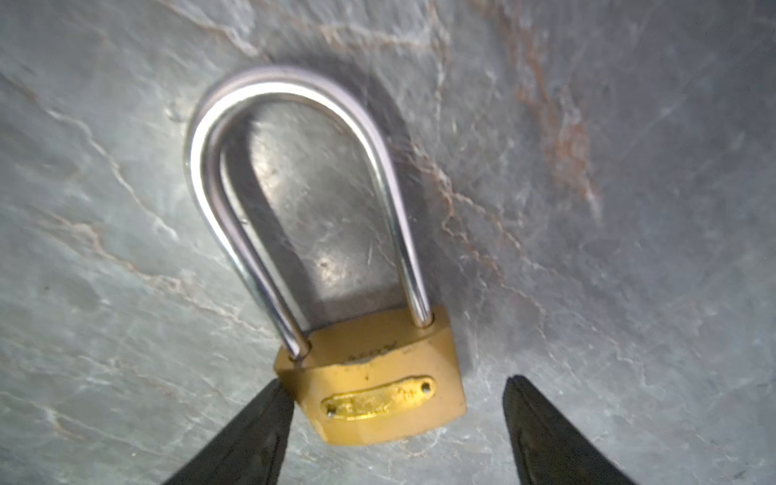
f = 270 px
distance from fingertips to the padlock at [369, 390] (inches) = 0.5
